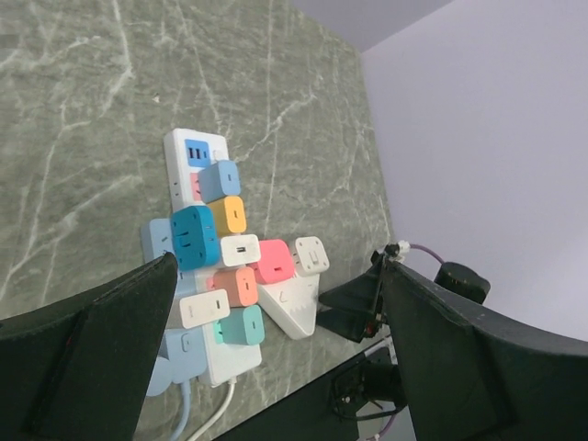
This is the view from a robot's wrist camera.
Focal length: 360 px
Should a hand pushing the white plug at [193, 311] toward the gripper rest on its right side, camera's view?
no
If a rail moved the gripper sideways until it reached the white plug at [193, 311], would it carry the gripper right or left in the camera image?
left
